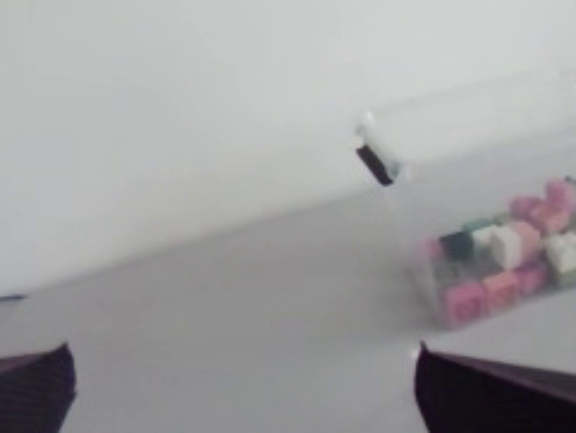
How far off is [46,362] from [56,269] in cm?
75.8

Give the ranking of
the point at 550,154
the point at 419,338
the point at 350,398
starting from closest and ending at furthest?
the point at 550,154 → the point at 350,398 → the point at 419,338

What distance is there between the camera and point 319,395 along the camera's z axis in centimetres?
45.1

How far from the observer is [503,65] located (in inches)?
31.66

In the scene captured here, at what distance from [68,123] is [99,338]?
303 mm

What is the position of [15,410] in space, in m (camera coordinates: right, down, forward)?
(-0.043, 0.031, 0.075)

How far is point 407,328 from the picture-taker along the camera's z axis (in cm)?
50.4

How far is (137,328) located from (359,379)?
0.944 feet

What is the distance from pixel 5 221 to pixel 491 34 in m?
0.800

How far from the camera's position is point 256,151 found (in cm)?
77.6

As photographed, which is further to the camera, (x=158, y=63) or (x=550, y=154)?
(x=158, y=63)

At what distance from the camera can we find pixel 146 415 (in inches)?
18.58

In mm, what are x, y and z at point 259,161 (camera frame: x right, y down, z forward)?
(-41, -80, 781)

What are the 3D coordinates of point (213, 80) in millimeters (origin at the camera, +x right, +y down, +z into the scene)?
(-100, -188, 726)

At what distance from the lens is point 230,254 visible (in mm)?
740

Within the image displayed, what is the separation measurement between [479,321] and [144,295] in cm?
42.0

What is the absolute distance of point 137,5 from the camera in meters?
0.667

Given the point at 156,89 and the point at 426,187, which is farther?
the point at 156,89

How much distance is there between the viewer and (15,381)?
0.247 ft

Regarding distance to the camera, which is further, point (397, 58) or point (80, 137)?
point (397, 58)

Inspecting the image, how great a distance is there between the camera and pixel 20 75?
664mm

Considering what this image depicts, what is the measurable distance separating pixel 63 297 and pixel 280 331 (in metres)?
0.365

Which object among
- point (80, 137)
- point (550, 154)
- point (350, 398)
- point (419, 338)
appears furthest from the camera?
point (80, 137)
